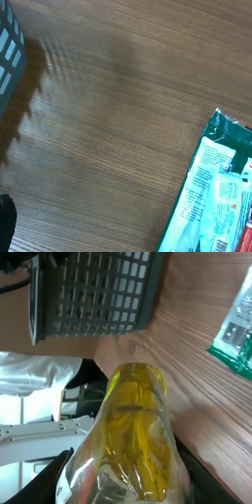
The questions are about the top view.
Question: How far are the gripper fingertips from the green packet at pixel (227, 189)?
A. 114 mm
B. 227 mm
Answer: B

